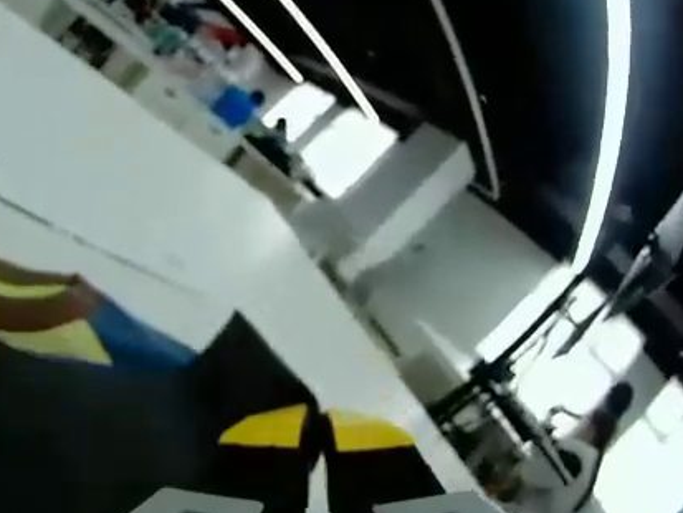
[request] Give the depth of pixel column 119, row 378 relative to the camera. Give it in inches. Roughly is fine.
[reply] 6
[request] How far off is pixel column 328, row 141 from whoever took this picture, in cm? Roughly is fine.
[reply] 549
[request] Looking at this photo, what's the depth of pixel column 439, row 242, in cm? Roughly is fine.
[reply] 479
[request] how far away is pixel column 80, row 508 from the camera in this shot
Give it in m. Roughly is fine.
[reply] 0.08
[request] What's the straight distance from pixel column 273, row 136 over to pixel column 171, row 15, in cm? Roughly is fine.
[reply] 373
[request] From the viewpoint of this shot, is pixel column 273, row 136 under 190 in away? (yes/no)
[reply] Yes.
